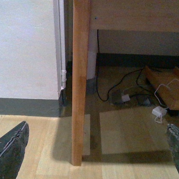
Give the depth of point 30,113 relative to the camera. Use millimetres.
Approximately 874 millimetres
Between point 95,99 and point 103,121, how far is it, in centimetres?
Approximately 20.2 centimetres
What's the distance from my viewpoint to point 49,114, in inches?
Approximately 34.7 inches
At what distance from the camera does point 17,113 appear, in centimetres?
Approximately 87.2 centimetres
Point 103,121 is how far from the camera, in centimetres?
Approximately 89.4 centimetres
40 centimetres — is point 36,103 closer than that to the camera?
No
